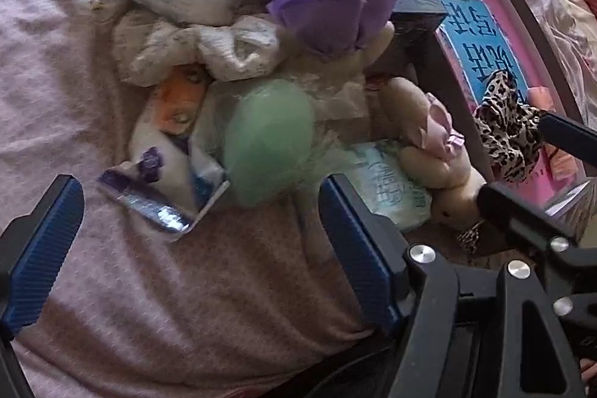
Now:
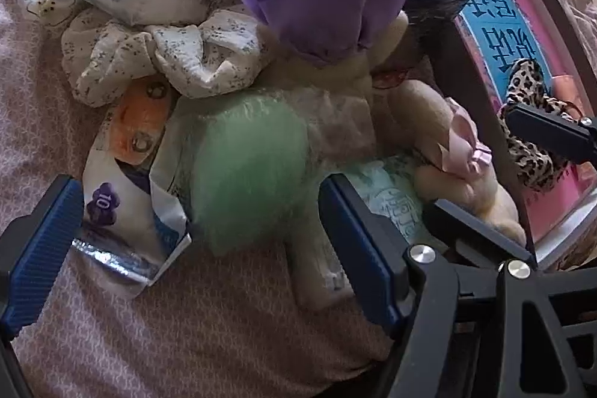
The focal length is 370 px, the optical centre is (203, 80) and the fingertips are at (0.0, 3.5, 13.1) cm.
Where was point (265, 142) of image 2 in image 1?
[281, 119]
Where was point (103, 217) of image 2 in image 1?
[150, 175]
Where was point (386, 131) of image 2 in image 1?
[378, 122]
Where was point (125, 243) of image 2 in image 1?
[165, 198]
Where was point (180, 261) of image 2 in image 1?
[212, 213]
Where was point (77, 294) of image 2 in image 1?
[122, 243]
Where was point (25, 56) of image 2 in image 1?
[82, 44]
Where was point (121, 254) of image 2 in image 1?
[161, 207]
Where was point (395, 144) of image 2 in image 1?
[385, 132]
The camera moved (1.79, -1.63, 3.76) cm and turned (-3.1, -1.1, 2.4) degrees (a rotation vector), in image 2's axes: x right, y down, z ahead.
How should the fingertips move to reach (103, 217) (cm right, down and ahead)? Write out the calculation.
In image 1: (150, 175)
Lens distortion: too large to triangulate
Estimated depth ≈ 12.8 cm
Right of the camera ≈ -3.7 cm
Down from the camera ≈ 5.1 cm
From the fingertips = (right, down, depth) − fingertips = (-3.7, 5.1, 12.8) − (0.0, 3.5, 13.1) = (-3.7, 1.6, -0.3) cm
Between the fingers? maybe
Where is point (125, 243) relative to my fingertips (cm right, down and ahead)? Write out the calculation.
In image 1: (165, 198)
Lens distortion: too large to triangulate
Estimated depth ≈ 12.6 cm
Right of the camera ≈ -2.9 cm
Down from the camera ≈ 6.0 cm
From the fingertips = (right, down, depth) − fingertips = (-2.9, 6.0, 12.6) − (0.0, 3.5, 13.1) = (-2.9, 2.5, -0.5) cm
Between the fingers? no
